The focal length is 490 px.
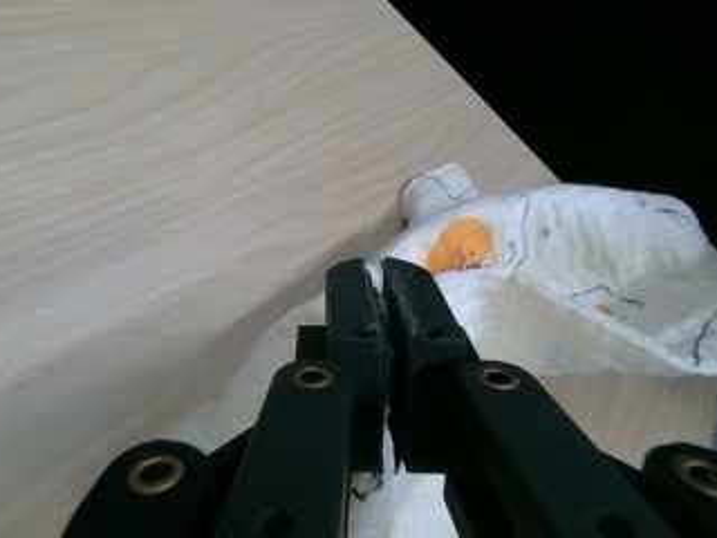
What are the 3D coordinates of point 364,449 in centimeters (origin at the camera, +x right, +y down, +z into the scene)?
(0.1, 3.0, 8.1)

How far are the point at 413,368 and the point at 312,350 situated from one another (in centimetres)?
1.9

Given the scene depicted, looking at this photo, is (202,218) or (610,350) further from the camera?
(202,218)

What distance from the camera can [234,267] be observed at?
0.209 metres

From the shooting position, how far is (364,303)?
9.0 centimetres

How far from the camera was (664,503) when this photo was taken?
2.21 inches

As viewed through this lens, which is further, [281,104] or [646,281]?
[281,104]

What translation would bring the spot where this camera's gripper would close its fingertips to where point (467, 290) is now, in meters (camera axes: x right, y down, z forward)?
(0.037, 0.000, 0.069)

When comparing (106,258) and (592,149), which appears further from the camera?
(592,149)

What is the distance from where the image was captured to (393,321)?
0.306 ft

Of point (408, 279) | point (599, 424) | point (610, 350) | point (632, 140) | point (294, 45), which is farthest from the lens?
point (632, 140)

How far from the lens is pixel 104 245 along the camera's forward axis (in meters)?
0.185

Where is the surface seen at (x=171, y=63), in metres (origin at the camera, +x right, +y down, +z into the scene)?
(-0.100, -0.110, 0.254)

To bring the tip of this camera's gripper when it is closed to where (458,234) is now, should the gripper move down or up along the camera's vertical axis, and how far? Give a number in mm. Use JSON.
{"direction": "up", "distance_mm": 22}

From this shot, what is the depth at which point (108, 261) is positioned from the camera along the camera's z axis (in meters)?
0.183

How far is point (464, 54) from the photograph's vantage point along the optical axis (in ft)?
3.886

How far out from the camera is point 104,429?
154 millimetres

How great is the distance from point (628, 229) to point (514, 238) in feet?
0.175

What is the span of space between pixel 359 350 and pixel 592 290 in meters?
0.175

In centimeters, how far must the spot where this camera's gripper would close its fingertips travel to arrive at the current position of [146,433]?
10.0

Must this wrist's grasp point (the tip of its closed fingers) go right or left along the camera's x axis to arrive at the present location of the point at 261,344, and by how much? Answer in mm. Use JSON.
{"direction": "left", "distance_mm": 43}

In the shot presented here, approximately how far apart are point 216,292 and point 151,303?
0.087 feet

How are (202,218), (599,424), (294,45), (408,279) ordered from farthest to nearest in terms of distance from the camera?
(294,45)
(599,424)
(202,218)
(408,279)

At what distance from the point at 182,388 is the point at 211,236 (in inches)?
2.74

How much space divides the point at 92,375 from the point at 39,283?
0.039 m

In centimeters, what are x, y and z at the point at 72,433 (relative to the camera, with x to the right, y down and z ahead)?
(-9.1, 5.2, 14.9)

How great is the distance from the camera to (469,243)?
206mm
